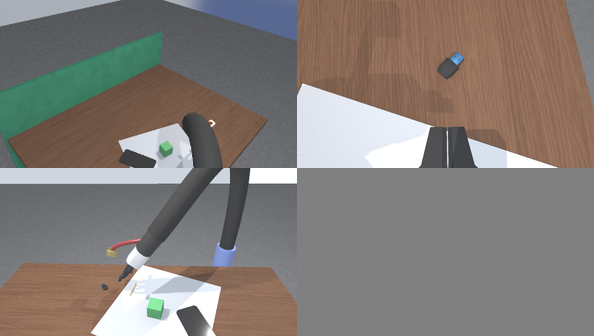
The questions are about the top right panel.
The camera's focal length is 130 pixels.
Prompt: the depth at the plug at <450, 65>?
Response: 15.0 cm

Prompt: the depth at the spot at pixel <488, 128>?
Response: 14.3 cm

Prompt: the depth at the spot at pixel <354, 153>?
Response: 15.2 cm

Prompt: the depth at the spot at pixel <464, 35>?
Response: 16.2 cm

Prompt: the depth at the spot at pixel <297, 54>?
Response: 18.2 cm

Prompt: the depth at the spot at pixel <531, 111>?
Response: 14.2 cm

